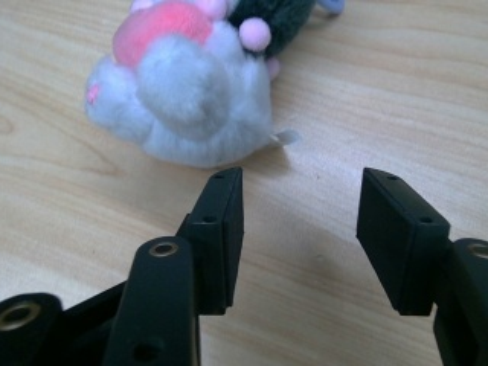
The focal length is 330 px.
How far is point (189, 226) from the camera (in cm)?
7.3
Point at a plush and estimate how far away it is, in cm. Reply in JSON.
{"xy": [179, 87], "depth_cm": 8.2}
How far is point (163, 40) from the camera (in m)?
0.084
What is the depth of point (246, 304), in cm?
11.9
